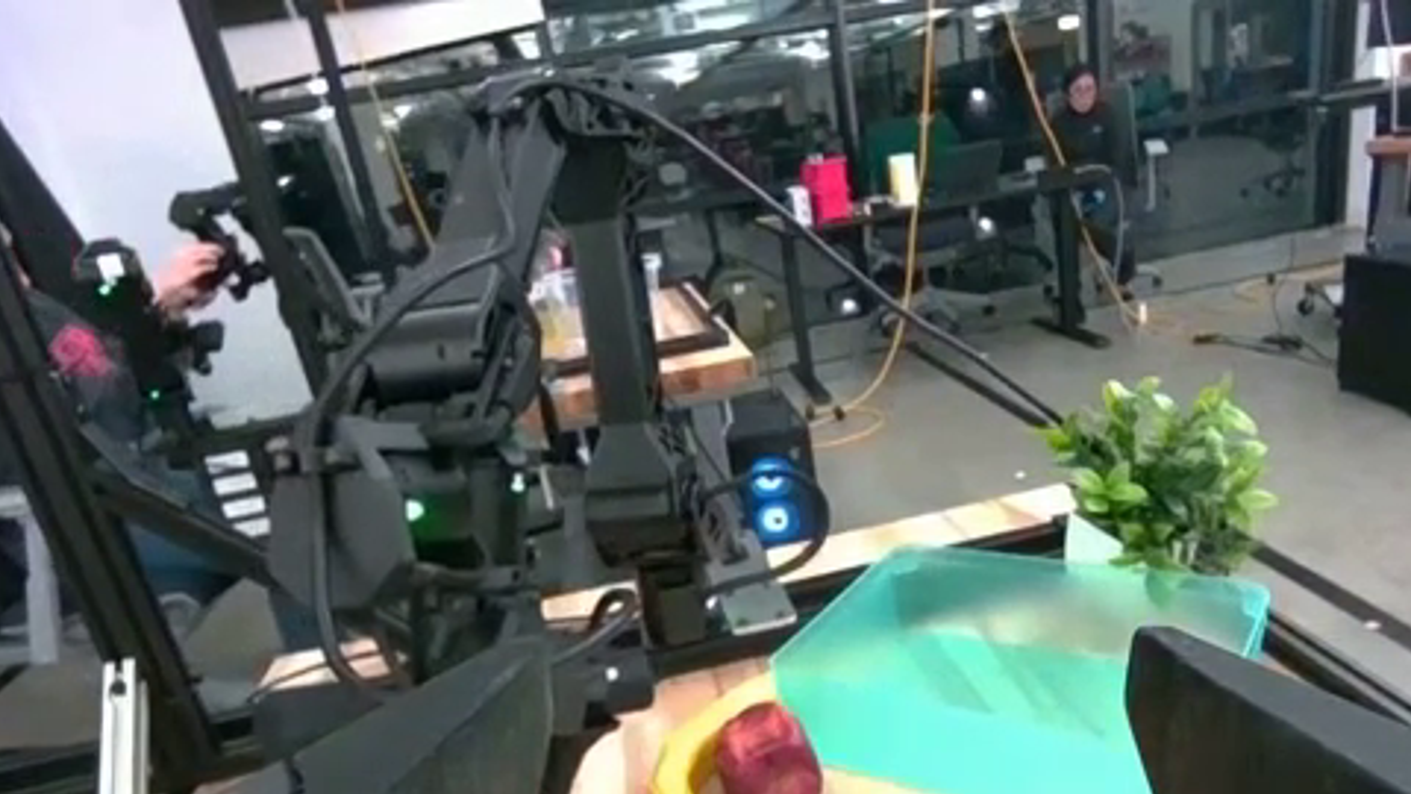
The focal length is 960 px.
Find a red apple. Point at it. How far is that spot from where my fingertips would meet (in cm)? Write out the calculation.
Where the fingertips would meet: at (864, 685), depth ≈ 10.9 cm
Red apple: at (765, 754), depth ≈ 52.3 cm
Ahead = object depth − fingertip depth = 52.3 − 10.9 = 41.4 cm
Right of the fingertips ≈ -1.4 cm
Down from the fingertips ≈ 10.8 cm
Distance = √(ahead² + right² + down²) = √(41.4² + (-1.4)² + 10.8²) = 42.8 cm
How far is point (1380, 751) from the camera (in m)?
0.074
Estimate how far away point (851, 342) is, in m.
4.662
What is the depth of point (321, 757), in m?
0.075
